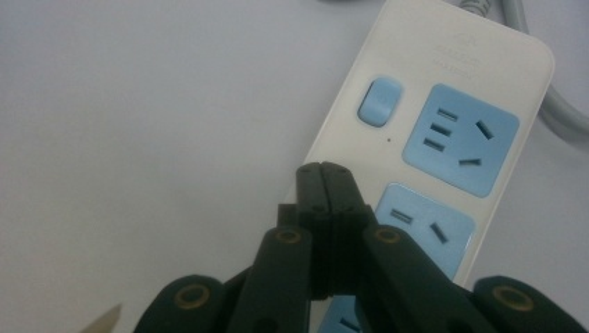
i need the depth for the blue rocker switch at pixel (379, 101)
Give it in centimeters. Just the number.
11.5
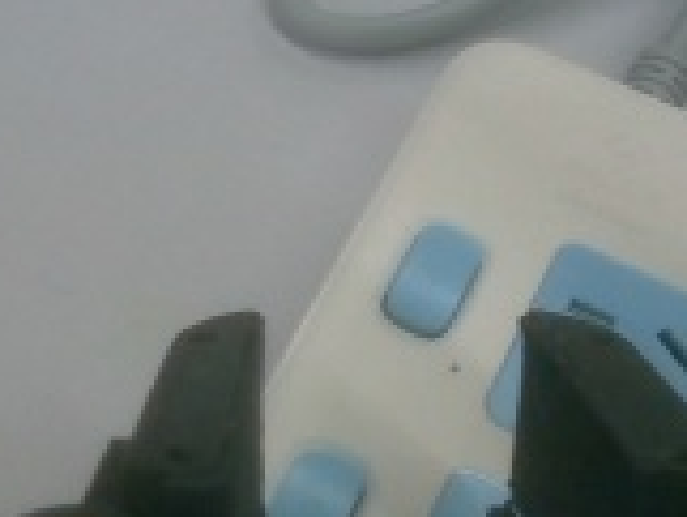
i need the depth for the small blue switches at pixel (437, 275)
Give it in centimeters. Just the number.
15.1
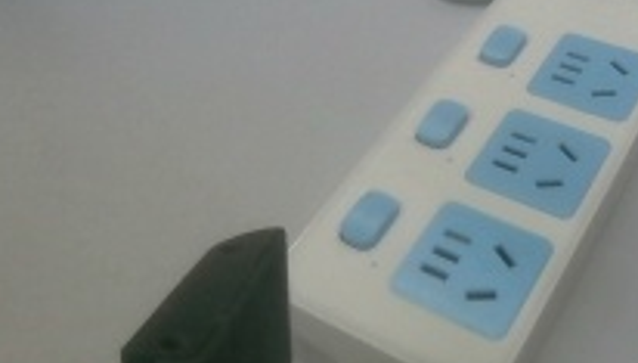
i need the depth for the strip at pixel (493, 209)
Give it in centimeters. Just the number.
18.7
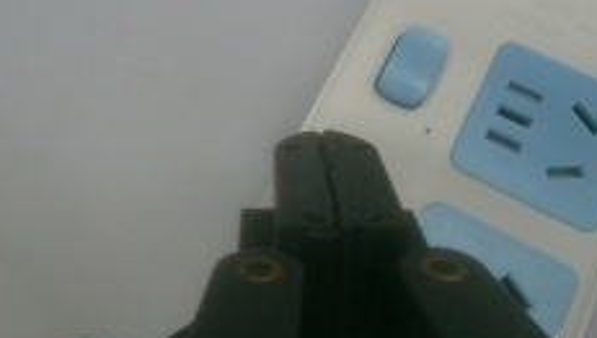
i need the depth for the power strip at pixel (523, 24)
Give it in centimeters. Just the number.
13.2
